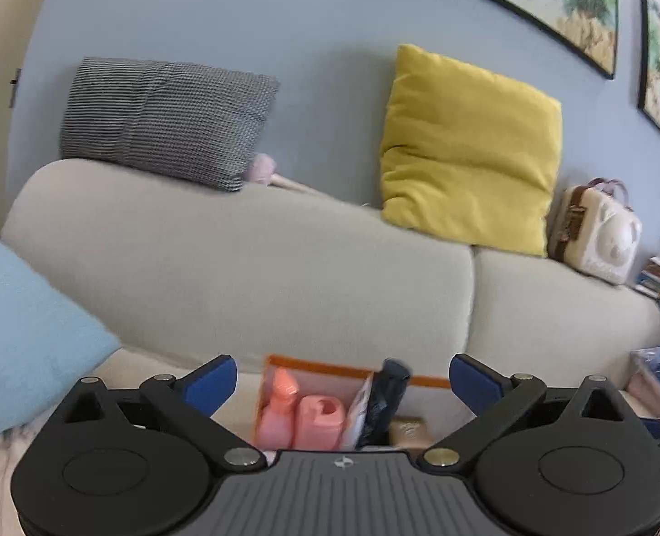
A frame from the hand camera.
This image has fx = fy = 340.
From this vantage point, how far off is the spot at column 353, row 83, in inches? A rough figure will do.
24 inches
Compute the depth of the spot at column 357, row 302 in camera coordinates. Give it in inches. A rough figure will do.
21 inches
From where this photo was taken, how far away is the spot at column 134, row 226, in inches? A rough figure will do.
19 inches
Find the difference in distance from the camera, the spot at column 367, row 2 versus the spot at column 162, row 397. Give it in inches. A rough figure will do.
19 inches
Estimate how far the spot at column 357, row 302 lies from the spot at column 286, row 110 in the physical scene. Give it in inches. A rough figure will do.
16 inches
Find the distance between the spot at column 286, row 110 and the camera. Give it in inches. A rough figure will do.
25 inches
